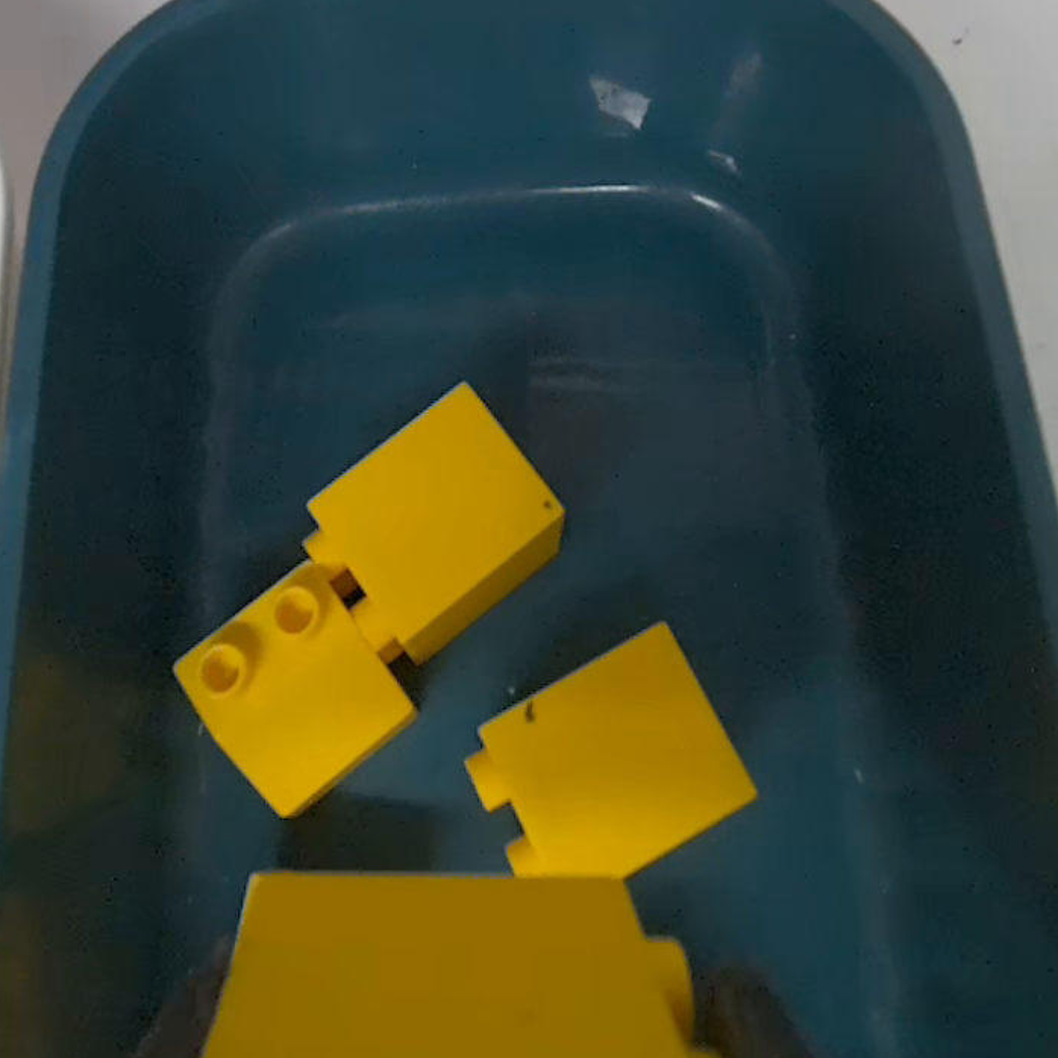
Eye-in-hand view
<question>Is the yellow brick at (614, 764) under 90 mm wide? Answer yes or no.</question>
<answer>yes</answer>
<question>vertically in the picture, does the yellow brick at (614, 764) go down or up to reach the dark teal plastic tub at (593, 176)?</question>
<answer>up</answer>
